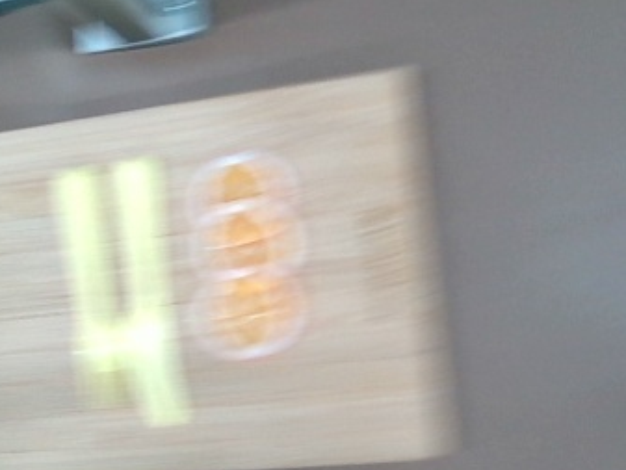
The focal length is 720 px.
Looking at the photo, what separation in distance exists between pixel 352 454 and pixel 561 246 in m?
0.181

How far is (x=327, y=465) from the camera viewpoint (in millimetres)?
446

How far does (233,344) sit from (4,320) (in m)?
0.163

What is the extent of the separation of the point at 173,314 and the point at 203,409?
6.3cm

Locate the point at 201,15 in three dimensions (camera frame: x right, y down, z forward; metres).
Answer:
(-0.075, -0.146, 0.492)

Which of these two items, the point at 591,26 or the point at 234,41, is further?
the point at 234,41

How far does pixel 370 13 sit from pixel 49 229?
0.836 ft

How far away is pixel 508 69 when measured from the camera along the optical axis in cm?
45.4

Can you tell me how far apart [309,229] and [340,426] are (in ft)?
0.405

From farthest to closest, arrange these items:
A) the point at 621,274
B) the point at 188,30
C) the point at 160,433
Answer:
the point at 188,30, the point at 160,433, the point at 621,274

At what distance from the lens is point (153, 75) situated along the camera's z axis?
49.5cm

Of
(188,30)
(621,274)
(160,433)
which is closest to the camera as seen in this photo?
(621,274)

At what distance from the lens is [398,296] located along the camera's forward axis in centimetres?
43.9

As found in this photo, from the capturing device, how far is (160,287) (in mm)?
462

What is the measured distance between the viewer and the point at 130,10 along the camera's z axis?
0.442 metres

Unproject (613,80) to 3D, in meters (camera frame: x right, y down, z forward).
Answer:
(0.183, -0.093, 0.441)

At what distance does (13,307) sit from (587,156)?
38.4cm

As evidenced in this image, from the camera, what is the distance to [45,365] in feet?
1.561

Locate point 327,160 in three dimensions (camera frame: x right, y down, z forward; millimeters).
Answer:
(9, -46, 454)

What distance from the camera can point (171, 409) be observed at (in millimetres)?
457

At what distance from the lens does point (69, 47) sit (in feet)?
1.669

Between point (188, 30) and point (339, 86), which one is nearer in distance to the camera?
point (339, 86)
